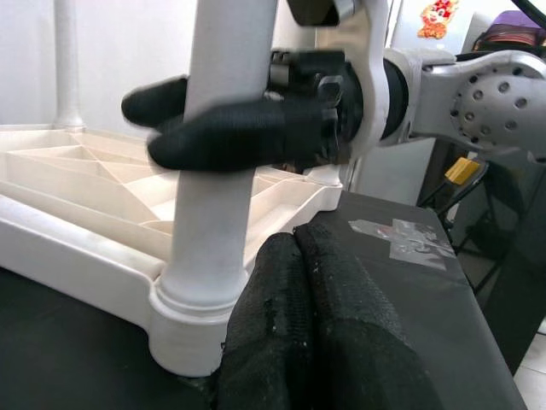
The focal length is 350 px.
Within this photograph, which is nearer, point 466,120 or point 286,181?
point 466,120

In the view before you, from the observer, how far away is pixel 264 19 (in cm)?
15.8

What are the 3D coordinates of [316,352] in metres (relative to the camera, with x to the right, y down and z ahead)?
(0.007, 0.025, 0.060)

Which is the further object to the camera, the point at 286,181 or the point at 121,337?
the point at 286,181

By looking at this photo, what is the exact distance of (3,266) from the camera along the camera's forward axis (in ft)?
0.845

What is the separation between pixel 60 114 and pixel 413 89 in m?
0.586

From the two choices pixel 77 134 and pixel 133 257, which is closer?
pixel 133 257

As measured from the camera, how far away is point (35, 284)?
24.7cm

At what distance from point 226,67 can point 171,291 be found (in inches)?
4.78

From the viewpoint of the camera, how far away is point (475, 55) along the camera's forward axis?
22.0cm

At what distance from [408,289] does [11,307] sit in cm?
32.3

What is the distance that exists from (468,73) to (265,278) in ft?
0.652

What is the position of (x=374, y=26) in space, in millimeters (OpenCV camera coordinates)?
(48, -88, 172)

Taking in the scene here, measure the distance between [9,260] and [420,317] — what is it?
32.5 cm

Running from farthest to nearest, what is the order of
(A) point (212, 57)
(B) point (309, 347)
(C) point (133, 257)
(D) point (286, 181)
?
1. (D) point (286, 181)
2. (C) point (133, 257)
3. (A) point (212, 57)
4. (B) point (309, 347)

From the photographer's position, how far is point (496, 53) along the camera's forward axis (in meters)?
0.200

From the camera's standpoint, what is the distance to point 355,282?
0.067 meters

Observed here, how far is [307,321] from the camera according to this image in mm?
62

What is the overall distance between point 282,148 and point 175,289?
100 mm

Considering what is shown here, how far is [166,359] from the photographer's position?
0.195 metres

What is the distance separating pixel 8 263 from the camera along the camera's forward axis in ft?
0.832

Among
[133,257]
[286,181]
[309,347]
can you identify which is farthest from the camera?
[286,181]

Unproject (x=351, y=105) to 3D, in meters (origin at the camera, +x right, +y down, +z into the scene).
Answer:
(0.039, -0.051, 0.179)
